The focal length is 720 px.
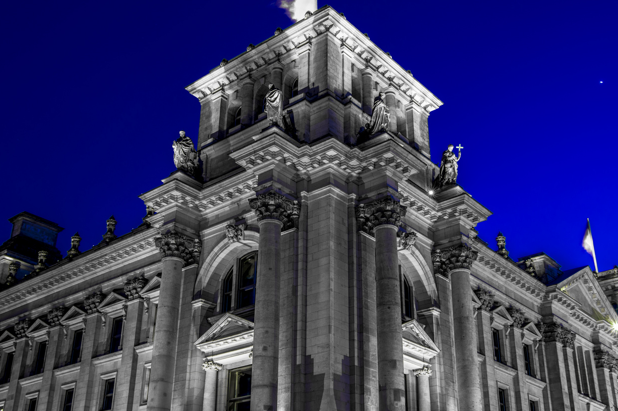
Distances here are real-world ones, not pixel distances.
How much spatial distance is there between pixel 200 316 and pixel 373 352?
8.69 m

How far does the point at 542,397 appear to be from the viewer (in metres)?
46.6

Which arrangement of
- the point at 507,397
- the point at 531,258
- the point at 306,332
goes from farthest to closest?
the point at 531,258
the point at 507,397
the point at 306,332

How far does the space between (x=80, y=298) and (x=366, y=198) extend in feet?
73.2

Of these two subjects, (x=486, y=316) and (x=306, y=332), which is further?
(x=486, y=316)

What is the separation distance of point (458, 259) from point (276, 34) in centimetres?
1455

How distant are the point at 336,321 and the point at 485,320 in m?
18.2

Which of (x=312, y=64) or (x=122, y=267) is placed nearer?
(x=312, y=64)

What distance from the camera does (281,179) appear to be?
3076cm

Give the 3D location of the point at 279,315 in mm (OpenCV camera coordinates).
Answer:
(-1172, 4308, 28321)

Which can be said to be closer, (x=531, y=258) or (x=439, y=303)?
(x=439, y=303)

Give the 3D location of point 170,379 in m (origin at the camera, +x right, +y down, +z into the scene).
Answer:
(-5.97, 7.50, 31.21)

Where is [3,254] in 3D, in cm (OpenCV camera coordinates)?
(-2206, 352, 5258)

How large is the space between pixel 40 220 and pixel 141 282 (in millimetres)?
22040

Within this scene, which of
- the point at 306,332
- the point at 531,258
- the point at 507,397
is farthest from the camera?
the point at 531,258

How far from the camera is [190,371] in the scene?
103 feet

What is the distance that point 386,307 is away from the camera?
2840cm

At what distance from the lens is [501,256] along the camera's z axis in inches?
1809

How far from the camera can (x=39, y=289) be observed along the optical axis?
47057 millimetres

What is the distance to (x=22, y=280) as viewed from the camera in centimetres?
4804

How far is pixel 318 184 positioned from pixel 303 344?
707 cm

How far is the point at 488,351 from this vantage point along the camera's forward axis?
136 feet

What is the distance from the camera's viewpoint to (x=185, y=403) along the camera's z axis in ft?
101
